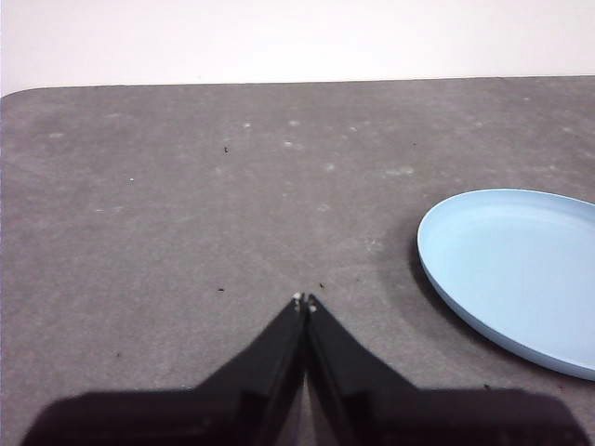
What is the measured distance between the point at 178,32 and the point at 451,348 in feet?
2.122

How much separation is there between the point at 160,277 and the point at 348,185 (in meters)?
0.215

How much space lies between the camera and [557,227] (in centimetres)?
36.9

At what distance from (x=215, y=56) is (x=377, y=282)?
0.557 m

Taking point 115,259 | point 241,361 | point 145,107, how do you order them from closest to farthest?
1. point 241,361
2. point 115,259
3. point 145,107

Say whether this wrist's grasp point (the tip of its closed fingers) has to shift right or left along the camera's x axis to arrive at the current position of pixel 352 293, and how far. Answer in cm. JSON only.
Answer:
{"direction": "right", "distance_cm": 3.5}

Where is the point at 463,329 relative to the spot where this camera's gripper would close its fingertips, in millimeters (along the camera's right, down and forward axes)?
(105, 43, 147)

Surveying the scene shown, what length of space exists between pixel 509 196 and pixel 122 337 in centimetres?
33.6

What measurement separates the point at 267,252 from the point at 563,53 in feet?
2.556

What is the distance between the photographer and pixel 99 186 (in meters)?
0.426

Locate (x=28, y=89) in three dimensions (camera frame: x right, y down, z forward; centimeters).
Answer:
(-44.7, -21.8, 68.5)

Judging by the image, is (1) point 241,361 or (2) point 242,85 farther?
(2) point 242,85

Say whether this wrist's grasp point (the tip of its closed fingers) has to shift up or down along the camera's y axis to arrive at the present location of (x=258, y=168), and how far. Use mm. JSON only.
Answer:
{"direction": "up", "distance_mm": 89}

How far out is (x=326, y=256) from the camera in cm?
34.1

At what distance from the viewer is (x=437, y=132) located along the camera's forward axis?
1.879ft

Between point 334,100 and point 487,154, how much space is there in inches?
10.30

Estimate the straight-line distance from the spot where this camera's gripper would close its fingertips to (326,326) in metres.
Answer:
0.027

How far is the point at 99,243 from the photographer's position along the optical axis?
1.136 feet

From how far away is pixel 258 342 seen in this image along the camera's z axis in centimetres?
9.8

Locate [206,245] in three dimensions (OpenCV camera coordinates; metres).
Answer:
(-0.081, 0.018, 0.348)

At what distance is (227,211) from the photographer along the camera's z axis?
393 mm

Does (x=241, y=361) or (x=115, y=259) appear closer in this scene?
(x=241, y=361)

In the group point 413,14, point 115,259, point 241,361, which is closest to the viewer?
point 241,361

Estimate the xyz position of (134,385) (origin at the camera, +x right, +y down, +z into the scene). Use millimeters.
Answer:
(-96, 91, 239)

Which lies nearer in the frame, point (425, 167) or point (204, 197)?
point (204, 197)

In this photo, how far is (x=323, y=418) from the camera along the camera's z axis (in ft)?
0.307

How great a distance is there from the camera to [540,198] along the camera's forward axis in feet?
1.250
